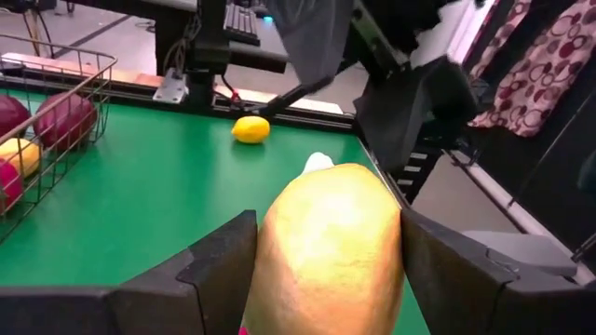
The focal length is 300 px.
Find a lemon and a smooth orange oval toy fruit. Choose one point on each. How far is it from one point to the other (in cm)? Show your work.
Lemon: pixel (251, 129), depth ≈ 54.5 cm
Smooth orange oval toy fruit: pixel (328, 284), depth ≈ 8.6 cm
Gap across the image ≈ 14.3 cm
Depth gap = 54.5 − 8.6 = 45.9 cm
Distance = √(gap across the image² + depth gap²) = √(14.3² + 45.9²) = 48.1 cm
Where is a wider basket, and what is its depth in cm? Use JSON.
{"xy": [62, 127], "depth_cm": 39.1}
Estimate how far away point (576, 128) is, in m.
1.909
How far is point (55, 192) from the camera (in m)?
0.368
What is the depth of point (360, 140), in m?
0.695
